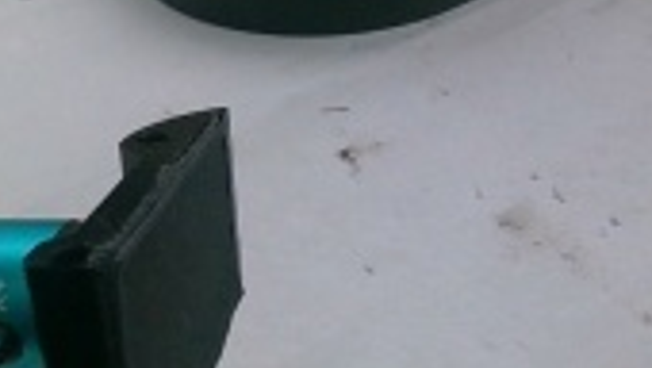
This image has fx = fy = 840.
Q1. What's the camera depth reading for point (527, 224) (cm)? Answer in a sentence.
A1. From the lens, point (527, 224) is about 20.8 cm away.

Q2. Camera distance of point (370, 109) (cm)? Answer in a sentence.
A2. In camera coordinates, point (370, 109) has a depth of 24.9 cm.

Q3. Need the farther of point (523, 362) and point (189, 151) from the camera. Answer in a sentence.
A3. Between point (523, 362) and point (189, 151), the one lying at greater depth is point (523, 362).

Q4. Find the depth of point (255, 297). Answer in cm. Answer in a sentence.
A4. Point (255, 297) is at a depth of 19.8 cm.

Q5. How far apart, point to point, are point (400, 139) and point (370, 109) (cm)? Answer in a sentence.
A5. As the crow flies, point (400, 139) to point (370, 109) is 1.7 cm.

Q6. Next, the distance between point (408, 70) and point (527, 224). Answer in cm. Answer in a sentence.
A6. Point (408, 70) and point (527, 224) sit about 7.6 cm from each other.

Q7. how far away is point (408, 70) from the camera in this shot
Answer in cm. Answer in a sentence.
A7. The distance between the lens and point (408, 70) is 26.3 cm.

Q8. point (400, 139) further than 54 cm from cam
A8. Nope

